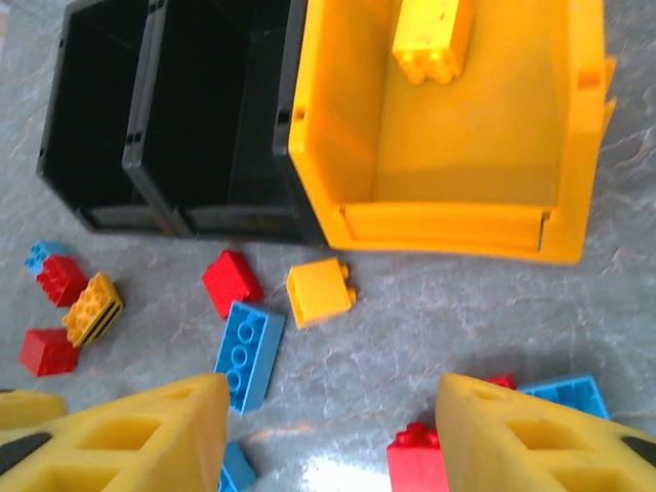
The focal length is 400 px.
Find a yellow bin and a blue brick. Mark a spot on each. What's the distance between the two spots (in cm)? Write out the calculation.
Yellow bin: pixel (477, 164), depth ≈ 21.8 cm
Blue brick: pixel (253, 330), depth ≈ 25.3 cm
Difference across the image ≈ 16.2 cm
Depth difference = 25.3 - 21.8 = 3.5 cm
Distance = √(difference across the image² + depth difference²) = √(16.2² + 3.5²) = 16.6 cm
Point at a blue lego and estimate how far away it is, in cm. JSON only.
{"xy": [42, 250], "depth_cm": 40.3}
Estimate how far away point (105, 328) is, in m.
0.360
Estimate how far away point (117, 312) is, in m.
0.355
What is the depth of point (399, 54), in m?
0.218
